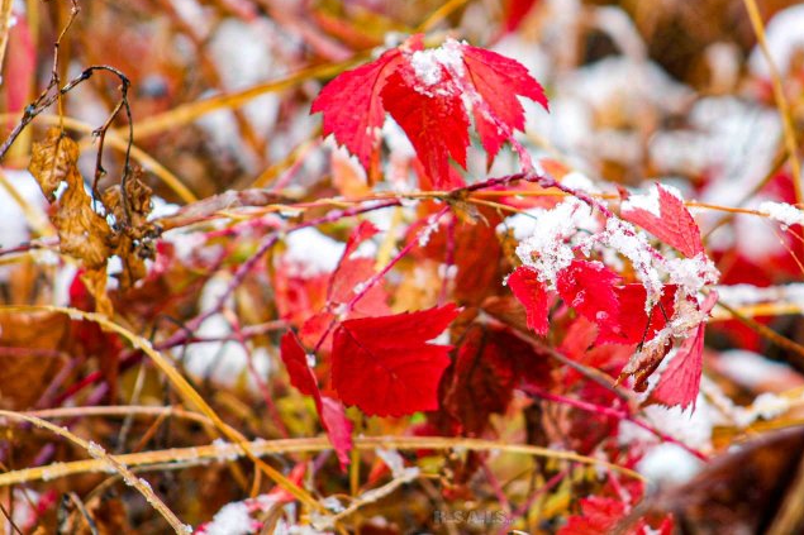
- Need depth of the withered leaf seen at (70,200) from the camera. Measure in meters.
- 0.43m
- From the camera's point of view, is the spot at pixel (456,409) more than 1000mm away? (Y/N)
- N
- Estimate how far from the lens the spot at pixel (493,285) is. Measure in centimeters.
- 49cm
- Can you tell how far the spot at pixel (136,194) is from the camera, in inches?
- 18in
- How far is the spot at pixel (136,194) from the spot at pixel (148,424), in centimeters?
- 16cm
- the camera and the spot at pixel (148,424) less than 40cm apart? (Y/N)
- N
